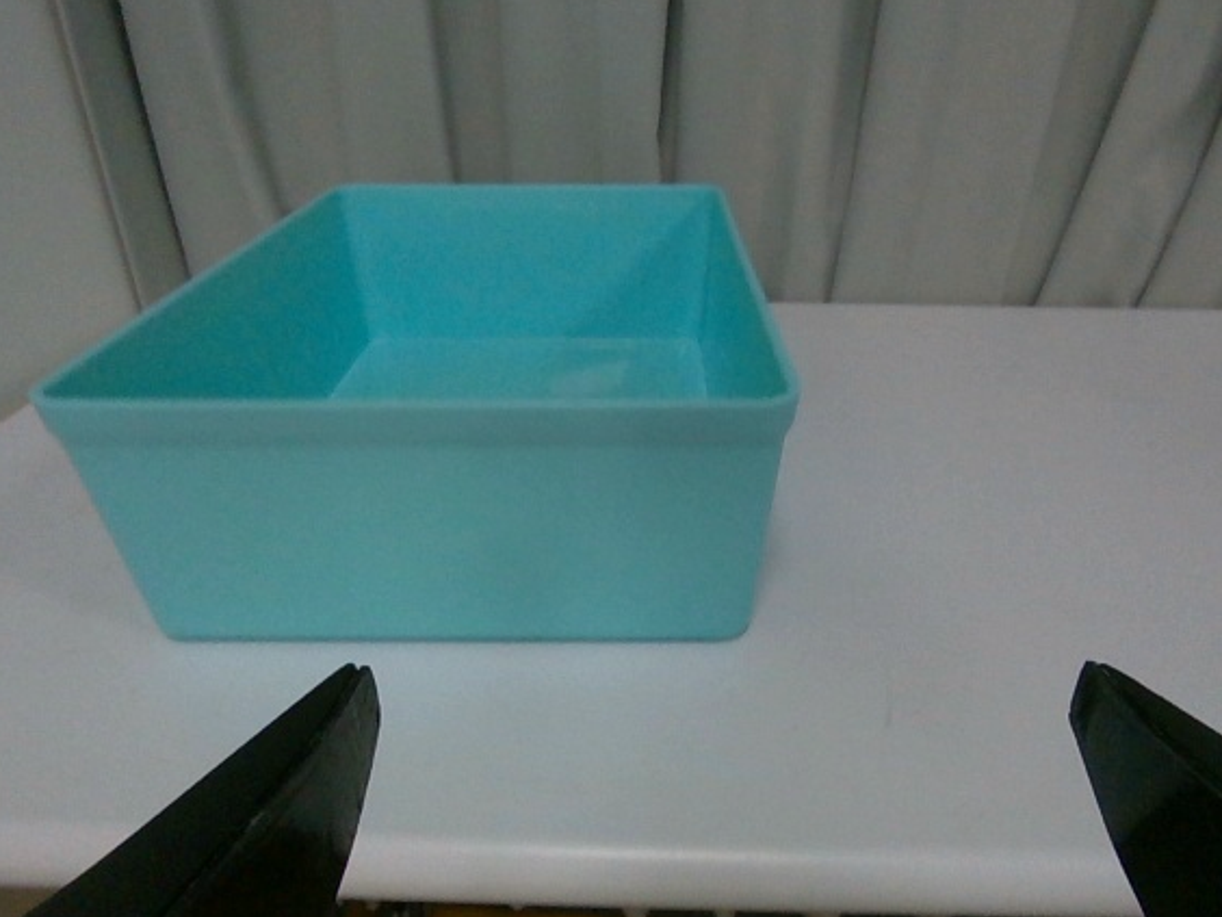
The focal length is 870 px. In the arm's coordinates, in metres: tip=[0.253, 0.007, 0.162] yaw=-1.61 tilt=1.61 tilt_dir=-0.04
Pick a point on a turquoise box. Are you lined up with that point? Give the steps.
Turquoise box: pixel (451, 508)
Where the gripper would land if lowered vertically: below the picture
Gap right in the picture: about -0.069 m
Gap up in the picture: about 0.178 m
Picture right, in the arm's axes = (cos(yaw), sin(yaw)) = (cos(-1.61), sin(-1.61)) = (-0.039, -0.999)
Picture up, in the arm's axes = (-sin(yaw), cos(yaw)) = (0.999, -0.039)
Move = gap right * picture right + gap up * picture up = -0.069 * (-0.039, -0.999) + 0.178 * (0.999, -0.039) = (0.181, 0.062) m
Target = tip + move = (0.253, 0.007) + (0.181, 0.062) = (0.434, 0.069) m
Length of the move = sqrt(0.181^2 + 0.062^2) = 0.191 m
Lined up (within 0.02 m)? 0.191 >= 0.02, so no
